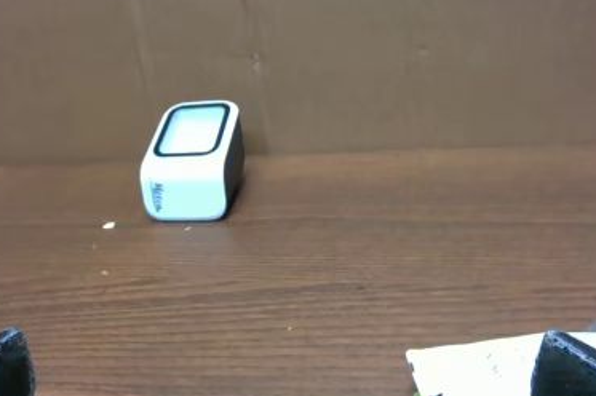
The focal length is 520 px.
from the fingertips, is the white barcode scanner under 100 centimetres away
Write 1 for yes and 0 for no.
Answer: 1
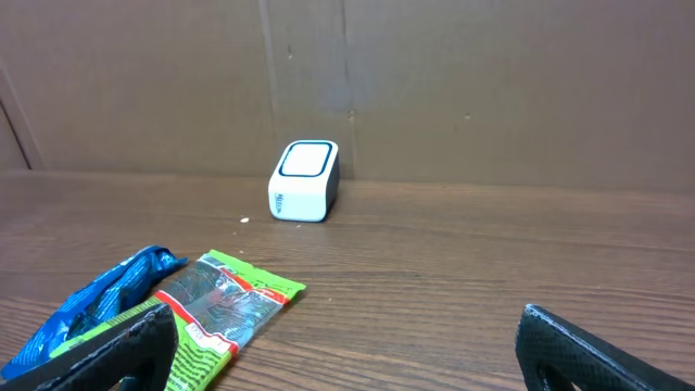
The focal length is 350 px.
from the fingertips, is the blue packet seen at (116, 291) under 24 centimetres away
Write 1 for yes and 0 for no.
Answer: 0
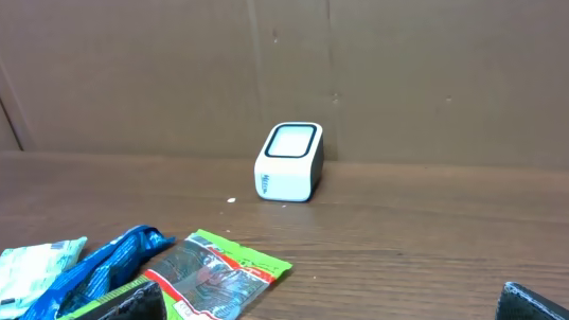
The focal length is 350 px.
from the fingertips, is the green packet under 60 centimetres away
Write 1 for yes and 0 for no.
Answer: 1
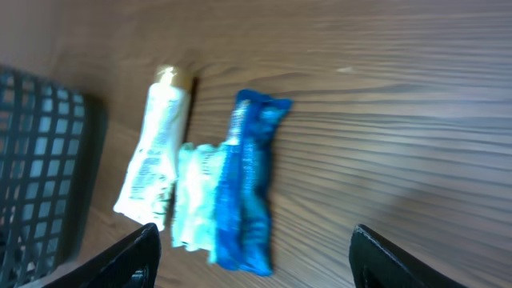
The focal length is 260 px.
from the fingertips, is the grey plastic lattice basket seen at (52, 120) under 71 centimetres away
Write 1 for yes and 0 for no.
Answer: 1
